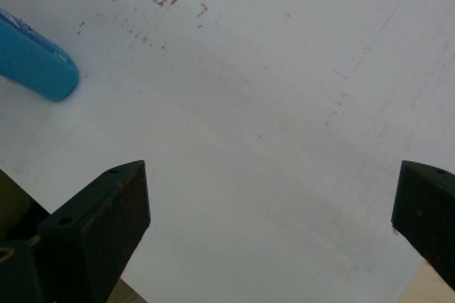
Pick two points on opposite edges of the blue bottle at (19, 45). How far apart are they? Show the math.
Actual span ≈ 5.0 cm
Edge pixels: (1, 75), (30, 28)
Apparent span = √((30 − 1)² + (75 − 28)²) = 55 px
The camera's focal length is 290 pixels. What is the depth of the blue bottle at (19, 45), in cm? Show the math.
Depth = focal length × actual span / apparent span = 290 × 5.0 / 55 = 26.4 cm
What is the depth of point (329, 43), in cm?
27.7
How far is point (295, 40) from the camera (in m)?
0.28
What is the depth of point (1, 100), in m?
0.31
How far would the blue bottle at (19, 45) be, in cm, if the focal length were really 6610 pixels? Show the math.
Depth = focal length × actual span / apparent span = 6610 × 5.0 / 55 = 600.9 cm
